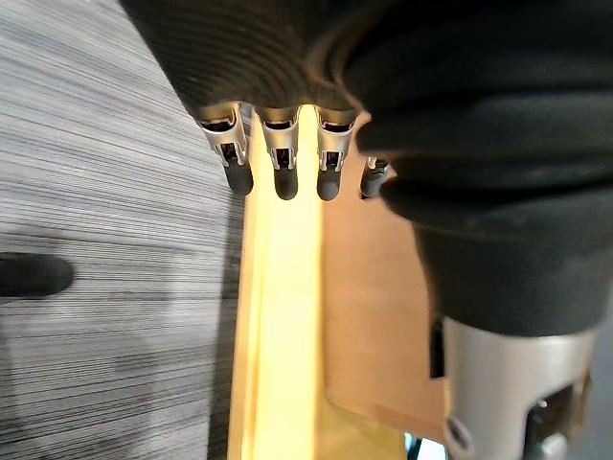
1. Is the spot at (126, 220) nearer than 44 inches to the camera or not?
Yes
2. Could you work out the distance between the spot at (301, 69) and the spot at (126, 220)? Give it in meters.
0.567 meters
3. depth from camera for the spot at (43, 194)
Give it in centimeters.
45.7 centimeters
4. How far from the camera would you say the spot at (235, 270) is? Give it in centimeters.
65.3 centimeters
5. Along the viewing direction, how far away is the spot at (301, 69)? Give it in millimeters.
72 millimeters
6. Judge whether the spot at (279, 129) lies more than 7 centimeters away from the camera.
Yes
